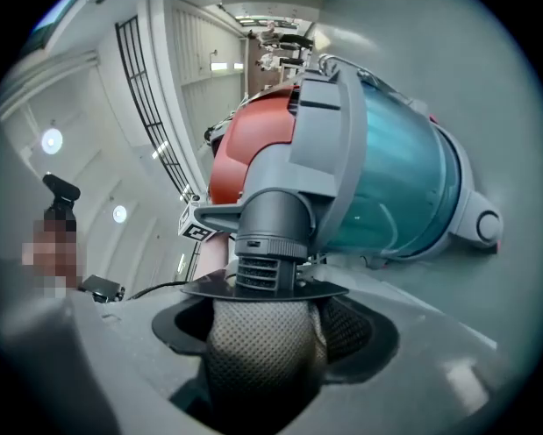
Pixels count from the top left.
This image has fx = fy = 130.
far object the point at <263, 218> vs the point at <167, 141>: the point at <167, 141>
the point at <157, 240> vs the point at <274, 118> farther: the point at <157, 240>
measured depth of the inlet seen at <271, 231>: 0.090 meters
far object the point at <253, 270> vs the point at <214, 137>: the point at <214, 137>
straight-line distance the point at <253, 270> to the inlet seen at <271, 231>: 0.032 meters
